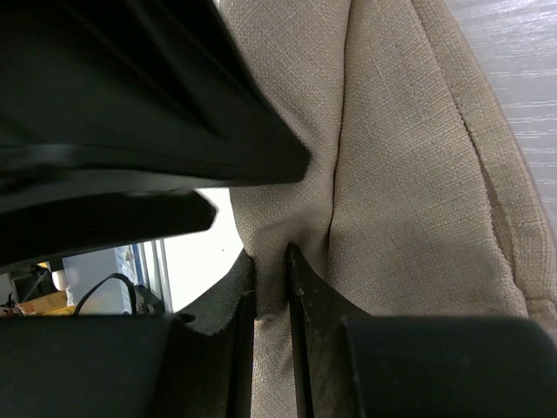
[request] Can you tell how far the napkin at pixel x=409, y=174 is from the camera?
1) 0.109 m 2) 0.055 m 3) 0.218 m 4) 0.027 m
[reply] 1
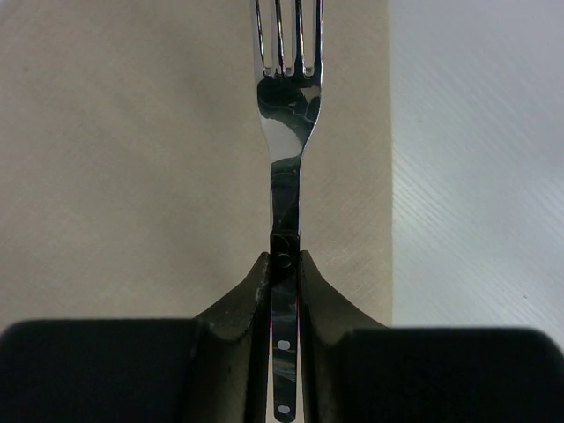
[request] Can you tell how far the slim steel fork at pixel x=286, y=132 is from the camera?
1) 0.129 m 2) 0.074 m
[reply] 1
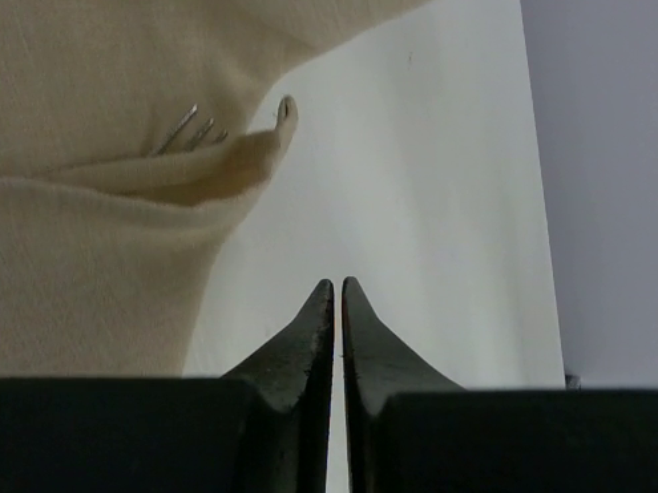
[request] Can you tell how far the utensils at pixel x=178, y=126 is from the camera?
1) 0.277 m 2) 0.170 m 3) 0.451 m
[reply] 2
